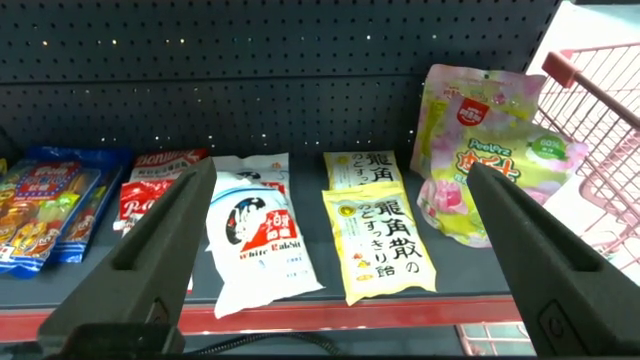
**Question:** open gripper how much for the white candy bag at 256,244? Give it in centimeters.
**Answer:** 12 cm.

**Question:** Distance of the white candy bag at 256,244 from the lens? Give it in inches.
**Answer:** 17 in.

